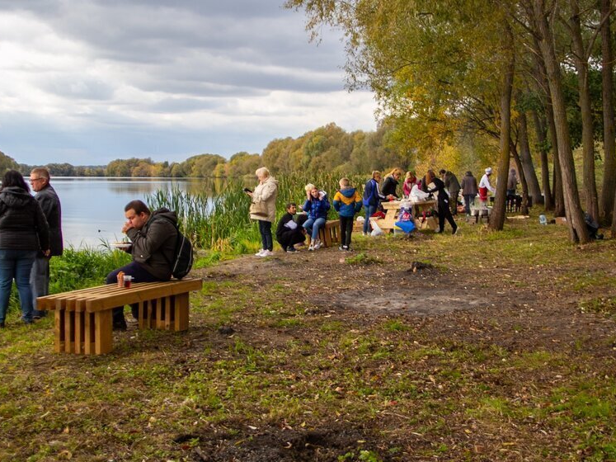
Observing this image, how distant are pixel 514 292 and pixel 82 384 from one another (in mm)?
6051

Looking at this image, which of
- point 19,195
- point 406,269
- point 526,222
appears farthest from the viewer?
point 526,222

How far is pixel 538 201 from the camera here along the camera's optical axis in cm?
3061

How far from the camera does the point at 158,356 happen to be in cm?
640

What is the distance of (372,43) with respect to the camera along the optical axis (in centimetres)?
1873

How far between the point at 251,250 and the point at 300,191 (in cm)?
692

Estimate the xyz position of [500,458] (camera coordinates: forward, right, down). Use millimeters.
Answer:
(4294, 1072, 1264)

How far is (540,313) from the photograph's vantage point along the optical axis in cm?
839

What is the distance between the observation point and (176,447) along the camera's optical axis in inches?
172

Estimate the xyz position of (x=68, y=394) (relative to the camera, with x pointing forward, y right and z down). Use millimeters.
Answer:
(5353, -1700, 1160)

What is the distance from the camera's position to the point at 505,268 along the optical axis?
1212 centimetres

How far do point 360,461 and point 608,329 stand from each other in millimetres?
4044

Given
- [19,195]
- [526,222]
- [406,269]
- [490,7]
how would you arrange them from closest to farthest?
[19,195] < [406,269] < [490,7] < [526,222]

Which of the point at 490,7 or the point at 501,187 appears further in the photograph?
the point at 501,187

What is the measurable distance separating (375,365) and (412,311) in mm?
2562

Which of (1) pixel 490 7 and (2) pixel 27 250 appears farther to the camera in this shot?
(1) pixel 490 7

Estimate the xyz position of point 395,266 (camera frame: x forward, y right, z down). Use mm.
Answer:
(12556, 1427, 573)

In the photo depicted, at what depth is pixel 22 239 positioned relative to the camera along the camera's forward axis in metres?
7.99

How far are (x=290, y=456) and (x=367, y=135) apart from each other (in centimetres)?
7313

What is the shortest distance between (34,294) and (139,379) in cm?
320

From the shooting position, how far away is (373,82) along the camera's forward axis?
911 inches

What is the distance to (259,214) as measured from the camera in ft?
46.3

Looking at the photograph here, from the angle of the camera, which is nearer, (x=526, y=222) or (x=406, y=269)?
(x=406, y=269)
